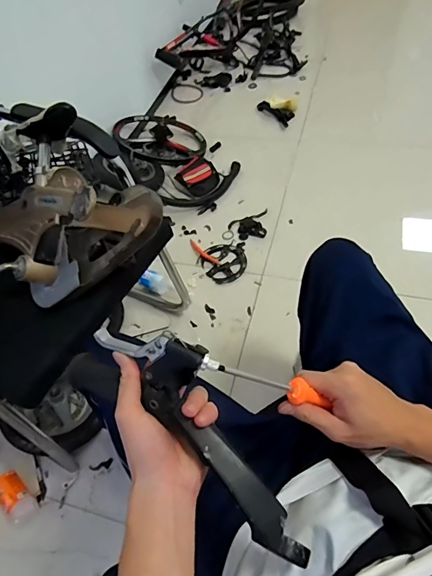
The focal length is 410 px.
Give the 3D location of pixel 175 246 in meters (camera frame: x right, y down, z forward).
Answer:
(-0.148, -0.151, 1.492)

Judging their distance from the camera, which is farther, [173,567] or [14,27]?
[14,27]

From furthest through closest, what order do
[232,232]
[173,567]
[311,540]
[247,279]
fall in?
[232,232] → [247,279] → [311,540] → [173,567]

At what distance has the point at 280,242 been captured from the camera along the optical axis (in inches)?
57.30

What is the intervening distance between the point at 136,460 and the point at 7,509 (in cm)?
82.5

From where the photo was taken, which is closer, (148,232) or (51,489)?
(148,232)

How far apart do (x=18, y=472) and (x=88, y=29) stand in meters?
1.954

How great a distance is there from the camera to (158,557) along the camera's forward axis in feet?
1.050

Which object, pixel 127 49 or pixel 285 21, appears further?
pixel 285 21

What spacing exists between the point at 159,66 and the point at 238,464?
2133 mm

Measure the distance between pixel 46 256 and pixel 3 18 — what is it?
1.676 meters

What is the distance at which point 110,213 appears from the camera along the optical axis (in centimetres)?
73.7

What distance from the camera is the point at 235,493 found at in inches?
13.52

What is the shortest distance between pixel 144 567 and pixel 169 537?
2.7cm

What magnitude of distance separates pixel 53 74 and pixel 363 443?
2.229 metres

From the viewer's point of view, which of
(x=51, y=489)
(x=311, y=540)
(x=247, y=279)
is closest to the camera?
(x=311, y=540)

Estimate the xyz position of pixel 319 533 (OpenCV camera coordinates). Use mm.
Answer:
(92, 218, 367)

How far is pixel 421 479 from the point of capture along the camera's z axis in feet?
1.277

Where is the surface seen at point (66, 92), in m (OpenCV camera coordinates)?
(-0.768, -1.007, 2.079)

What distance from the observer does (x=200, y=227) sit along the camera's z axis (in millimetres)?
1539

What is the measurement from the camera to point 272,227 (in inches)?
58.71

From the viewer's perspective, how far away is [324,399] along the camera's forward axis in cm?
40.9

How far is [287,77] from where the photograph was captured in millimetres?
2118
